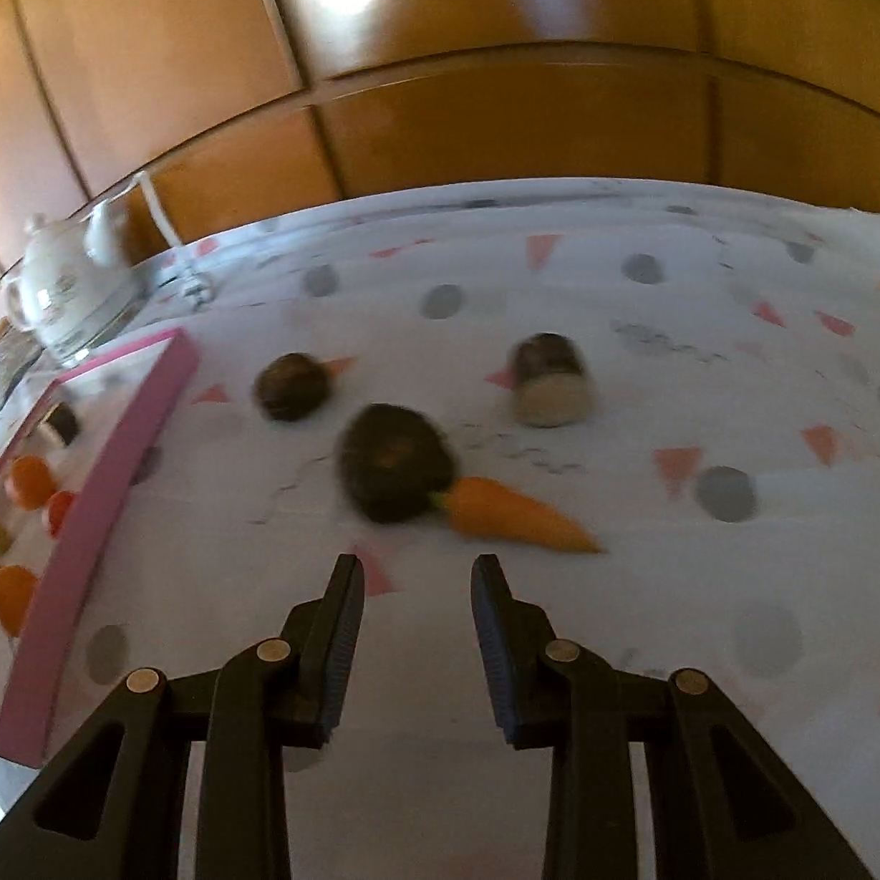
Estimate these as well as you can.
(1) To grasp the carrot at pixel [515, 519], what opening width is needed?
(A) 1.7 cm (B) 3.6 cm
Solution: A
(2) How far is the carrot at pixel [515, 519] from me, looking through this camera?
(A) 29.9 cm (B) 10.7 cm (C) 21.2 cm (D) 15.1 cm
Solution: D
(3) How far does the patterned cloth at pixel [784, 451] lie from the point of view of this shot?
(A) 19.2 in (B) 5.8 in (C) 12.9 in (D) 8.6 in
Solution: B
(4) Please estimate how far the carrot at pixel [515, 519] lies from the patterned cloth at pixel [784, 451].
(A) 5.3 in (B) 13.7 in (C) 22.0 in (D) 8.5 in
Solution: A
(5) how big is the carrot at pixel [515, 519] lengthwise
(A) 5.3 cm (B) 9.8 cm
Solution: A
